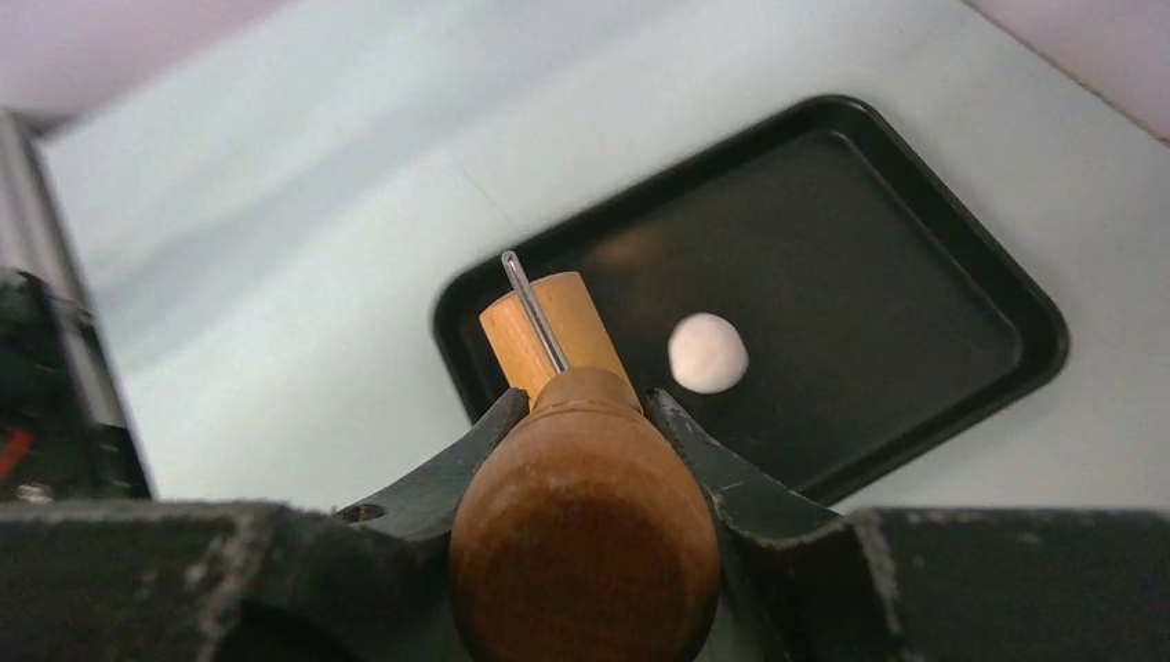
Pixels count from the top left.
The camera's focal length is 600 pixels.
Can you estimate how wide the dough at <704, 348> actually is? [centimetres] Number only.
4.6

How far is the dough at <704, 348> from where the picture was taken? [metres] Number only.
0.355

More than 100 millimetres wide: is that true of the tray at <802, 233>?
Yes

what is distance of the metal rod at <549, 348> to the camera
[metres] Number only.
0.186

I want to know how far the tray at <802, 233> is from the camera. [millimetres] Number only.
413

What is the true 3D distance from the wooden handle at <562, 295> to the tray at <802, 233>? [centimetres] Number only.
26.6

